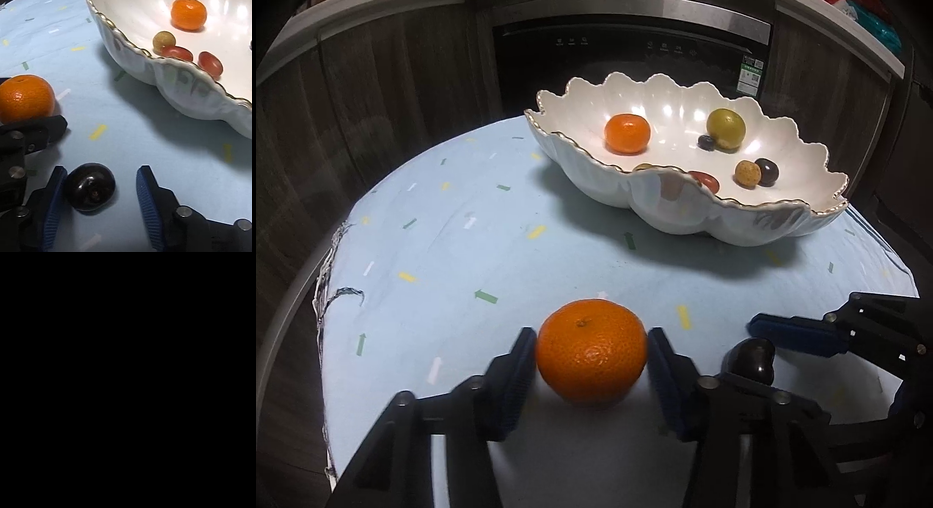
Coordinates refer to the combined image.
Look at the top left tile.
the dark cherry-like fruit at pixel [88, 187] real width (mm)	29
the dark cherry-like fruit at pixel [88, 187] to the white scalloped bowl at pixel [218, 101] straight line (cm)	8
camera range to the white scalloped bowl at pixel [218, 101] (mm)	89
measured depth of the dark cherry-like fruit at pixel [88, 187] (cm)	10
